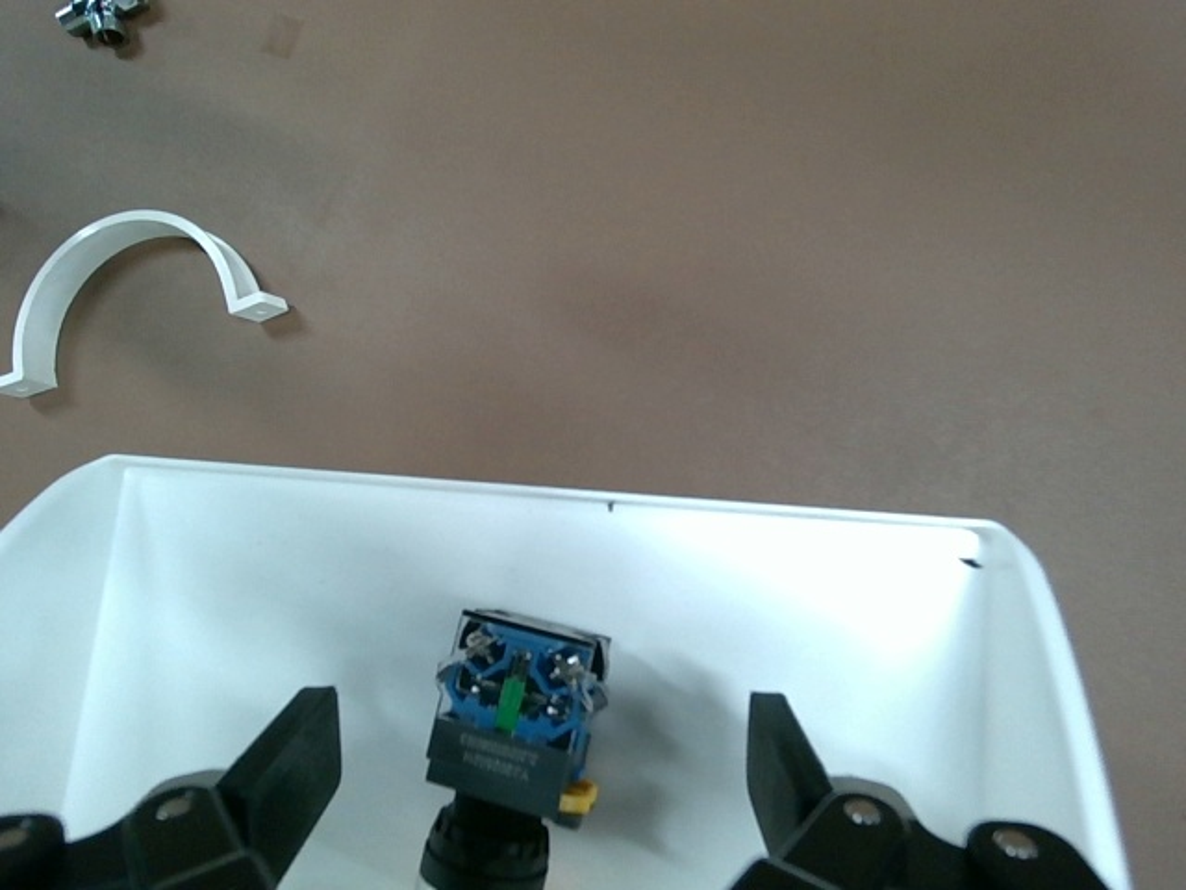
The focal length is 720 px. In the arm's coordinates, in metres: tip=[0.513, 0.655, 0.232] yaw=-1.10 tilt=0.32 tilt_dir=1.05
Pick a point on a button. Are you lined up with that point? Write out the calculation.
Button: pixel (512, 735)
Going straight down, the gripper lands at: (567, 694)
Error right in the image ≈ -0.013 m
Error up in the image ≈ -0.009 m
Image right, in the arm's axes = (cos(yaw), sin(yaw)) = (cos(-1.10), sin(-1.10)) = (0.454, -0.891)
Image up, in the arm's axes = (-sin(yaw), cos(yaw)) = (0.891, 0.454)
Move = error right × image right + error up × image up = -0.013 × (0.454, -0.891) + (-0.009) × (0.891, 0.454) = (-0.014, 0.007) m
Target = tip + move = (0.513, 0.655) + (-0.014, 0.007) = (0.499, 0.662) m
Distance to move = √((-0.014)² + 0.007²) = 0.016 m
Lined up (within 0.02 m)? 0.016 < 0.02, so yes
